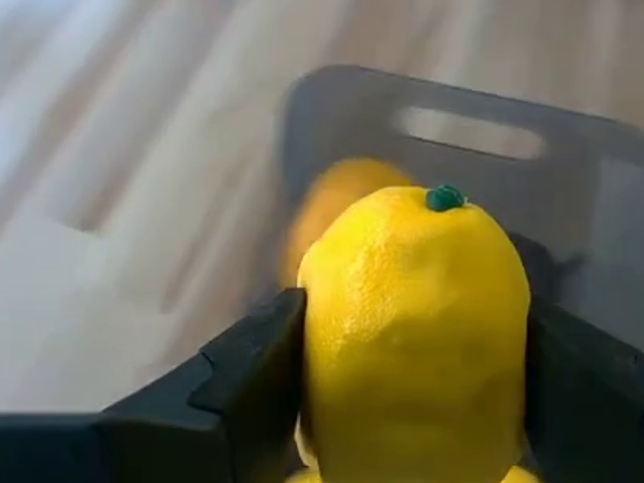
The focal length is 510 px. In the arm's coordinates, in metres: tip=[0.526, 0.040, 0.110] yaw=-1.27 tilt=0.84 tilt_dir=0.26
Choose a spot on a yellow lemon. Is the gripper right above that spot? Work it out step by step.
Yellow lemon: at (415, 324)
Where the gripper would land: (409, 314)
Offset right in the image: about -0.002 m
Offset up in the image: about -0.010 m
Image right, in the arm's axes = (cos(yaw), sin(yaw)) = (cos(-1.27), sin(-1.27)) = (0.296, -0.955)
Image up, in the arm's axes = (-sin(yaw), cos(yaw)) = (0.955, 0.296)
Move = offset right * image right + offset up * image up = -0.002 * (0.296, -0.955) + (-0.010) * (0.955, 0.296) = (-0.010, -0.001) m
Goal = tip + move = (0.526, 0.040) + (-0.010, -0.001) = (0.516, 0.039) m
Distance to move = sqrt((-0.010)^2 + (-0.001)^2) = 0.010 m
Lined up (within 0.02 m)? 0.010 < 0.02, so yes
